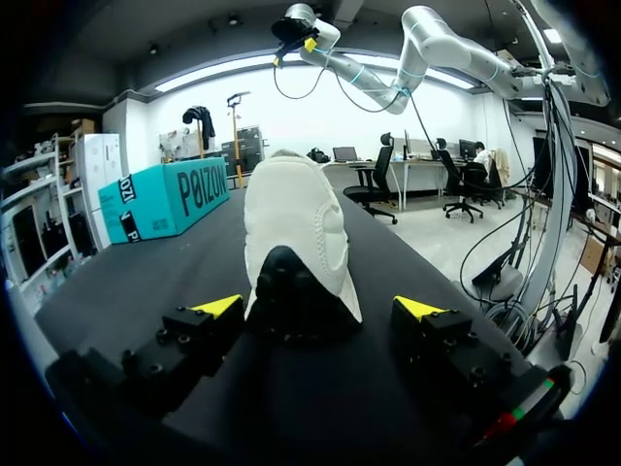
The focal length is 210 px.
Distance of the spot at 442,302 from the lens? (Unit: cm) Estimated at 14.9 centimetres.
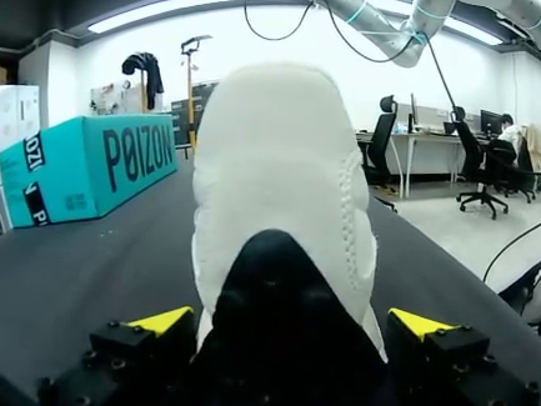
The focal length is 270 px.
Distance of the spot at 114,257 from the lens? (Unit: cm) Estimated at 21.8 centimetres.
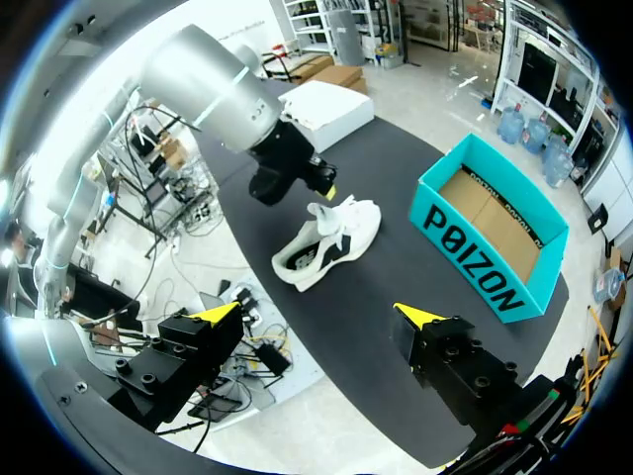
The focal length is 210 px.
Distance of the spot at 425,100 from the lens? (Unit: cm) Estimated at 190.9 centimetres.
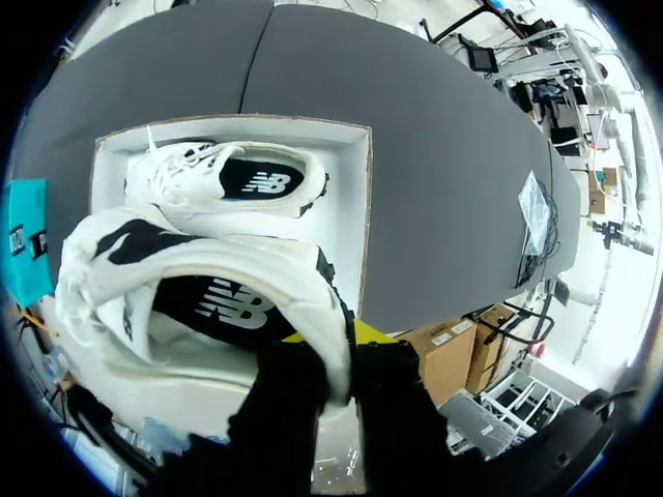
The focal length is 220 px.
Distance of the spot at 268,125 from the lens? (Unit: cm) Estimated at 20.9 centimetres.
